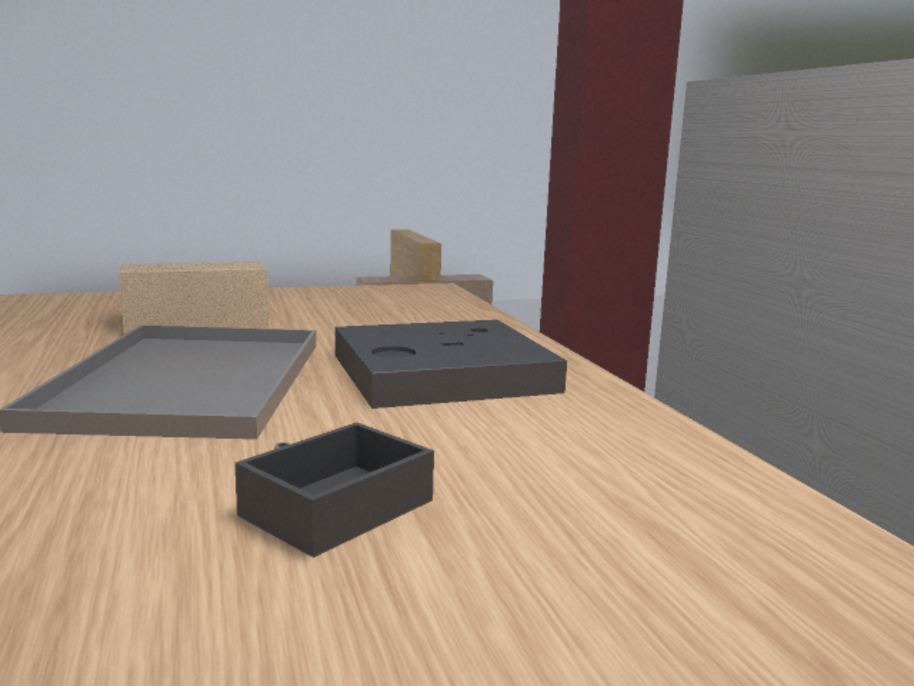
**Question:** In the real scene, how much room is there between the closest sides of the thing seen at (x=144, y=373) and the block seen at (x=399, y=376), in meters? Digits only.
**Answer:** 0.02

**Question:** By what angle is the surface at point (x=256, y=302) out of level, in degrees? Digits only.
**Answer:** 90

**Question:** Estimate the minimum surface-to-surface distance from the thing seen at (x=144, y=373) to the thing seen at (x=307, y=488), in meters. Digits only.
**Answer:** 0.08

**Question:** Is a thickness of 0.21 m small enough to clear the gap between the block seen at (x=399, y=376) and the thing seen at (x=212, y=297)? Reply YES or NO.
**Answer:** NO

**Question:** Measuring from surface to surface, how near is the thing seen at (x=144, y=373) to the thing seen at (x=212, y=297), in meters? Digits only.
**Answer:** 0.02

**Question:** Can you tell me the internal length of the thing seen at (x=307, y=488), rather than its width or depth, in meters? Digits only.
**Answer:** 0.08

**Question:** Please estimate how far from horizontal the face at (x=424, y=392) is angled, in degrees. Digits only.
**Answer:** 90

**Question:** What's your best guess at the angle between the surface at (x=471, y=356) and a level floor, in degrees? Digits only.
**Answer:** 0

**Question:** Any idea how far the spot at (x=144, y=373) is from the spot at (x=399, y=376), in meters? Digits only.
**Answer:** 0.22

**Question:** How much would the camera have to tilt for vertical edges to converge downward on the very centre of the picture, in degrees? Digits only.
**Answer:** 75

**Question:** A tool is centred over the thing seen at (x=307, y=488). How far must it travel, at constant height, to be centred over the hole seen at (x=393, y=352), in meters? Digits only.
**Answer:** 0.22

